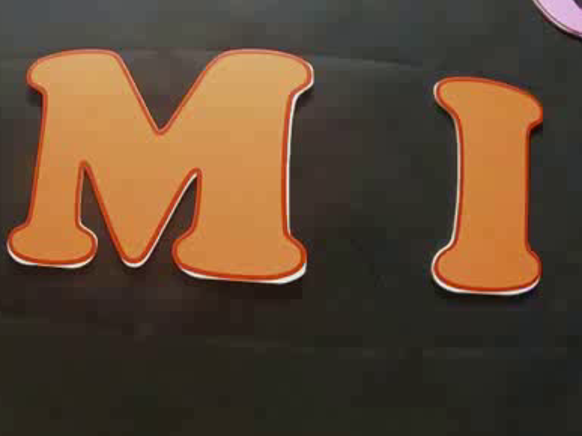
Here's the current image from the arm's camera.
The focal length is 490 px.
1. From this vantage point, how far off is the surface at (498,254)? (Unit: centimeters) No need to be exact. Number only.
55
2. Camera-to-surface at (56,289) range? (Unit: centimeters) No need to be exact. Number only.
52
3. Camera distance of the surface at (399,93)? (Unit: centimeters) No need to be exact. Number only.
57
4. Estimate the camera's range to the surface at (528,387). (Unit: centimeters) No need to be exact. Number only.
53
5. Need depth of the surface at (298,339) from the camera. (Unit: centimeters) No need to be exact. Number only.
53
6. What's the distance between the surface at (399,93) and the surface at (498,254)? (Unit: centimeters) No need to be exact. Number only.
25
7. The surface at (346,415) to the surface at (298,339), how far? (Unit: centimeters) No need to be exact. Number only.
12
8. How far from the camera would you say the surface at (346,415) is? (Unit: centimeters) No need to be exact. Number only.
52
